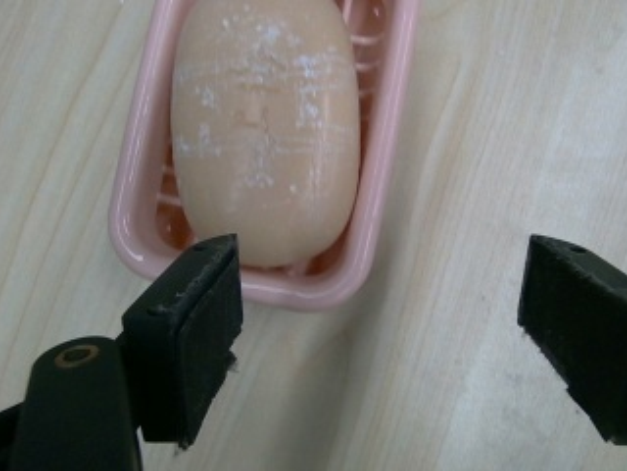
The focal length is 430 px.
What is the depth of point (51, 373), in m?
0.06
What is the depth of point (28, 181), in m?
0.17
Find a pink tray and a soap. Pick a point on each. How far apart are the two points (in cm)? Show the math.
Pink tray: pixel (149, 230), depth ≈ 13.9 cm
Soap: pixel (265, 93), depth ≈ 12.2 cm
Offset in the image plane ≈ 5.7 cm
Depth offset = 13.9 − 12.2 = 1.7 cm
Straight-line distance = √(offset in the image plane² + depth offset²) = √(5.7² + 1.7²) = 5.9 cm
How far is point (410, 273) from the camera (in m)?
0.16
